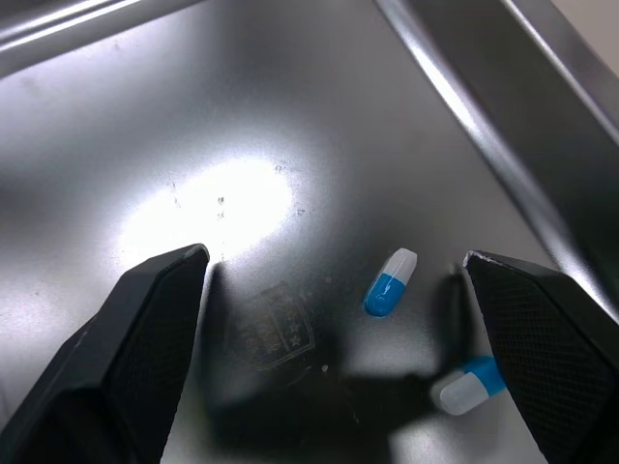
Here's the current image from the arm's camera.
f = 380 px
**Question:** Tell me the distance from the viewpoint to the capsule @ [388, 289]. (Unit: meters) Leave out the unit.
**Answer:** 0.104

